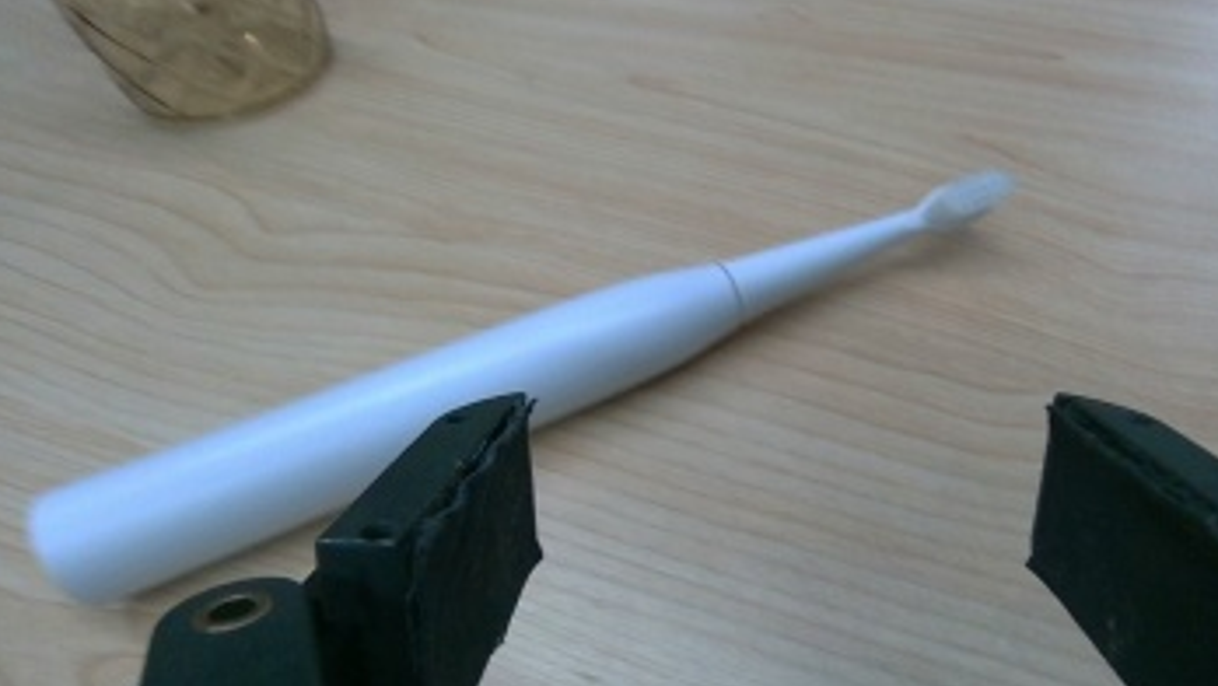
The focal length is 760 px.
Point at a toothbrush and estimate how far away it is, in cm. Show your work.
Position in the image: (414, 393)
Opposite edges: (40, 562), (1000, 202)
Size in the image = √((1000 - 40)² + (562 - 202)²) = 1025 px
Actual size ≈ 23.5 cm
Distance = focal length × actual size / size in the image = 760 × 23.5 / 1025 = 17.4 cm
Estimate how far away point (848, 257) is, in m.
0.196
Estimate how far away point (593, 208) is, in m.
0.226
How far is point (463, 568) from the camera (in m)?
0.075
